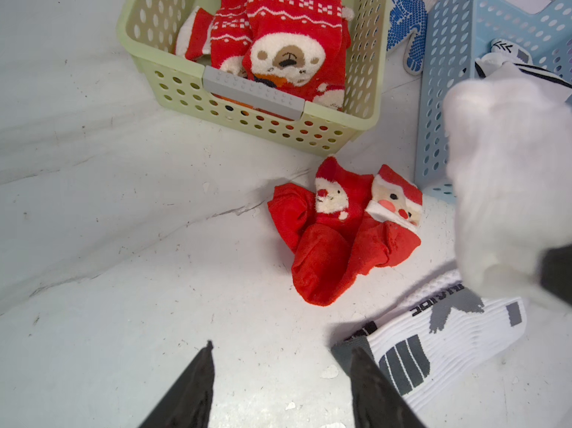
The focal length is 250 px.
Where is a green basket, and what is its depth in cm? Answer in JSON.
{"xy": [150, 21], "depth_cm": 21.1}
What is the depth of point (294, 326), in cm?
24.4
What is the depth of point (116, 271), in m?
0.220
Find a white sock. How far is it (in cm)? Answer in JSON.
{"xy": [454, 328], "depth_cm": 26.5}
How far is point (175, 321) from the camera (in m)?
0.222
